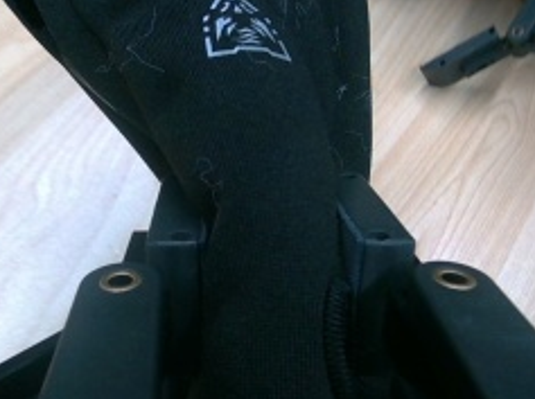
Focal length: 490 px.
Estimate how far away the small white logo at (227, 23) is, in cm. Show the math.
True span ≈ 1.3 cm
Endpoints: (204, 23), (271, 25)
Apparent span = sqrt((271 - 204)^2 + (25 - 23)^2) = 67 px
Distance from the camera = focal length * true span / apparent span = 490 * 1.3 / 67 = 9.5 cm
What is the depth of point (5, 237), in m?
0.221
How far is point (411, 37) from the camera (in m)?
0.303
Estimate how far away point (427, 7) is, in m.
0.317
